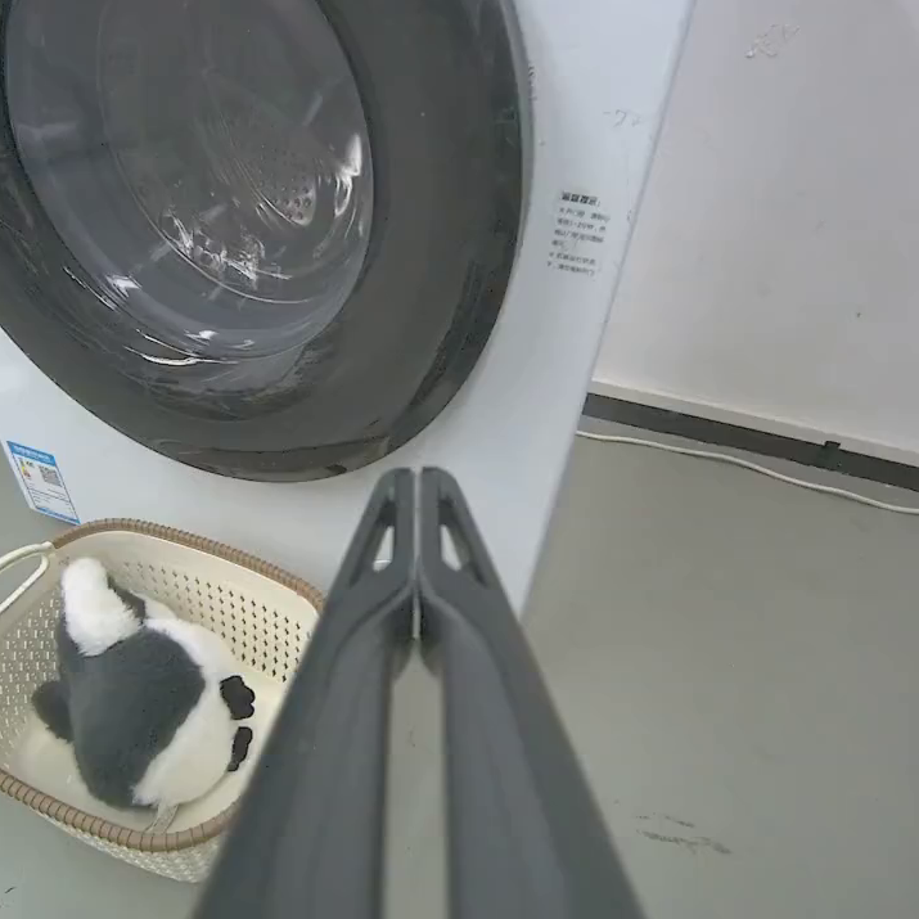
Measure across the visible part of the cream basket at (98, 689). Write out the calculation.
Real span ≈ 25.3 cm
Endpoints: (43, 815), (170, 528)
Span in the image = √((170 − 43)² + (815 − 528)²) = 314 px
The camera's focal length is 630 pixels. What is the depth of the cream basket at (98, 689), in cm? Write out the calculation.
Distance from the camera = focal length × real span ÷ span in the image = 630 × 25.3 ÷ 314 = 50.8 cm
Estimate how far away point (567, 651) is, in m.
0.69
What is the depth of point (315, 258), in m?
0.48
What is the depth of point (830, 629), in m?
0.73
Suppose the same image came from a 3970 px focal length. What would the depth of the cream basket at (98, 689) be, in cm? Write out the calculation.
Distance from the camera = focal length × real span ÷ span in the image = 3970 × 25.3 ÷ 314 = 319.9 cm
